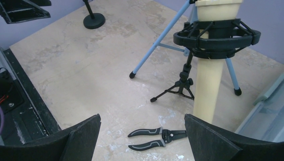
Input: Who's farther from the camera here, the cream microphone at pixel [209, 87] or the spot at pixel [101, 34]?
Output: It would be the spot at pixel [101, 34].
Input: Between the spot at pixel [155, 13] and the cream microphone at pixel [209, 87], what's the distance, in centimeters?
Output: Straight line: 63.3 cm.
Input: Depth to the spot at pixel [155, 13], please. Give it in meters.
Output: 0.726 m.
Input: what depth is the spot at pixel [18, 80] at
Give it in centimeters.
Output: The camera is 57.5 cm from the spot at pixel [18, 80].
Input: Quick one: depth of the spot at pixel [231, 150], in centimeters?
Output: Maybe 6.9 cm.
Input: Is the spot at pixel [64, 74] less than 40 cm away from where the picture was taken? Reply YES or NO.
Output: NO
